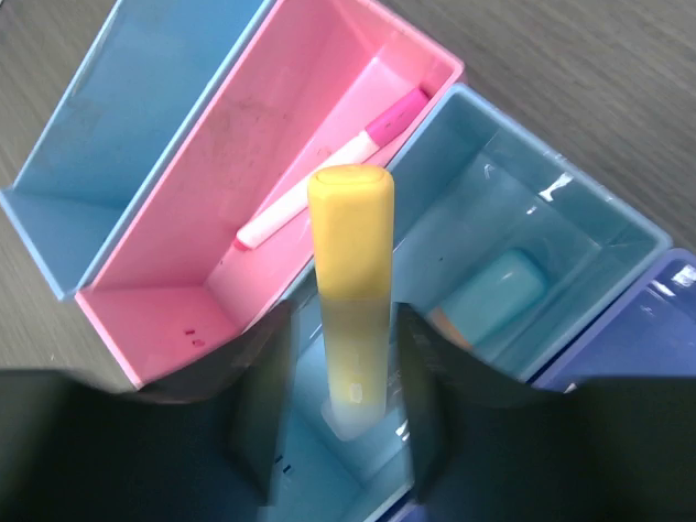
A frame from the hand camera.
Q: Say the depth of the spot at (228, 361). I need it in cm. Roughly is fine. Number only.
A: 9
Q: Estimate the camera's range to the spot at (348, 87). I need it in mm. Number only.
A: 214
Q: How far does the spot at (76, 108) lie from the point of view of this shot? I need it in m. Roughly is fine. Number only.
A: 0.20
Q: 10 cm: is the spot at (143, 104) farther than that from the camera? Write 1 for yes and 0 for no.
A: 1
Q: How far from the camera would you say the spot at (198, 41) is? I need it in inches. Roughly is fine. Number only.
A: 9
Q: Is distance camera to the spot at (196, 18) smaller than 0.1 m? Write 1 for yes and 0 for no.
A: 0
